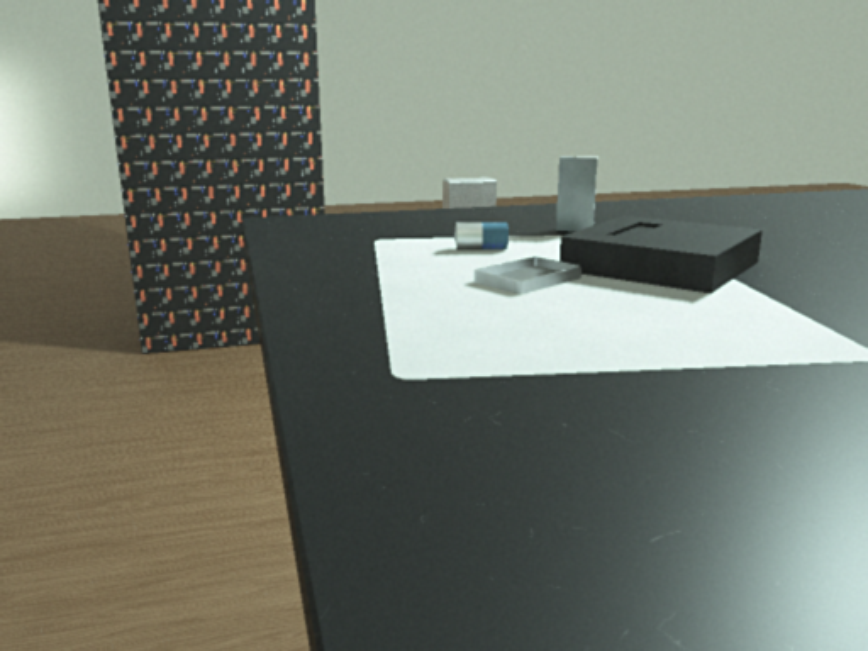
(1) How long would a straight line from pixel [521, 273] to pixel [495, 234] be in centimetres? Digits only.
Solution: 9.9
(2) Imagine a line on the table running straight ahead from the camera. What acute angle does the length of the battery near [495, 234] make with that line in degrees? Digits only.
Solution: 88
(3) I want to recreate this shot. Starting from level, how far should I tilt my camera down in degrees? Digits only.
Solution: 18
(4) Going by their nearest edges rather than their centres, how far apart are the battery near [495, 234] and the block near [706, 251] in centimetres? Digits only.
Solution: 7.6
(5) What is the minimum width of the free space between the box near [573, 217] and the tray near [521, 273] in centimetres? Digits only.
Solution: 18.0
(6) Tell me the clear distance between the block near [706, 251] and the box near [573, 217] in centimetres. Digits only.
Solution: 7.0
